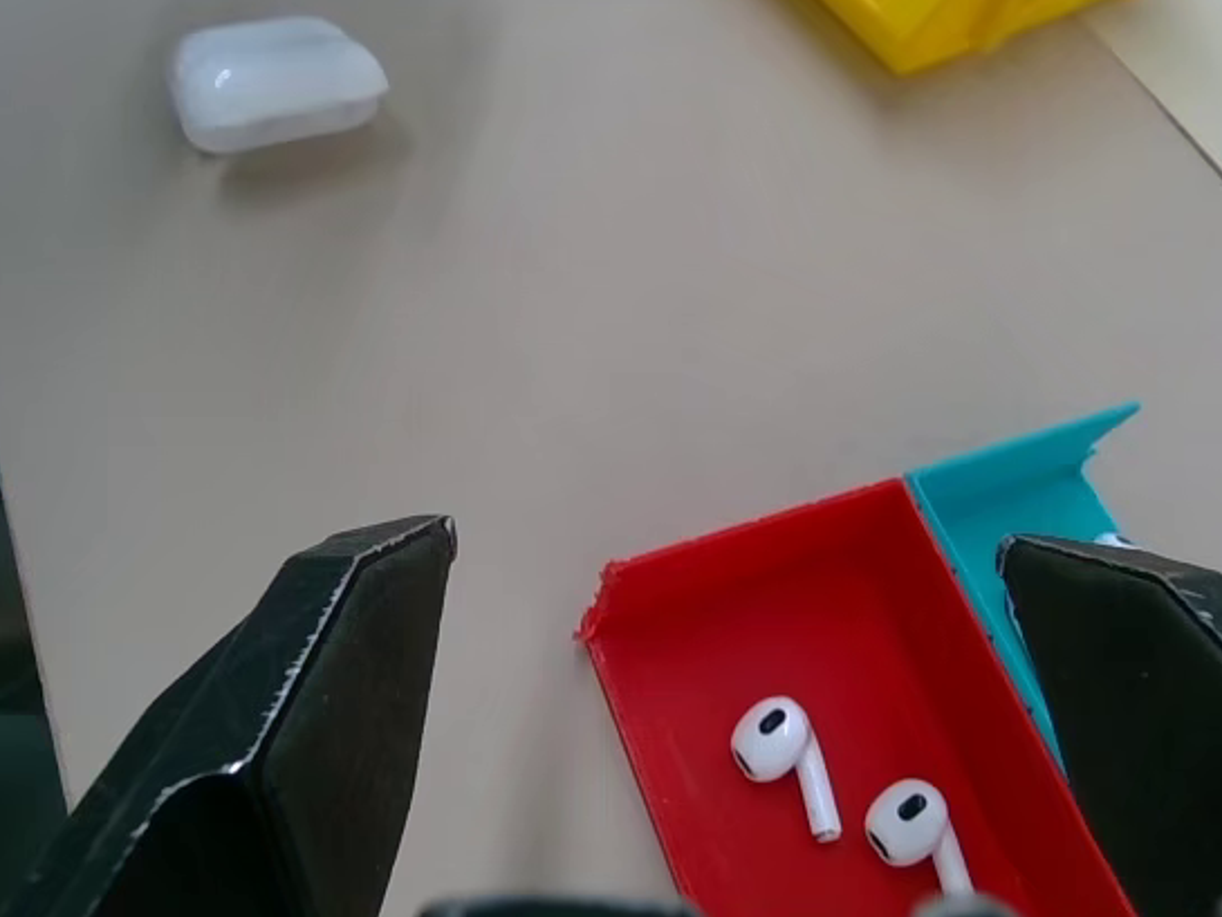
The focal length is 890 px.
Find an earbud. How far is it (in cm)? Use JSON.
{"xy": [909, 819], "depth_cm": 18.3}
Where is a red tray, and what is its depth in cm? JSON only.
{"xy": [828, 601], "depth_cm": 20.6}
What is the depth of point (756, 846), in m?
0.183
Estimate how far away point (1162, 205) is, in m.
0.296
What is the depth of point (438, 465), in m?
0.205
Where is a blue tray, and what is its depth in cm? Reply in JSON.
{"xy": [1023, 483], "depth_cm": 22.6}
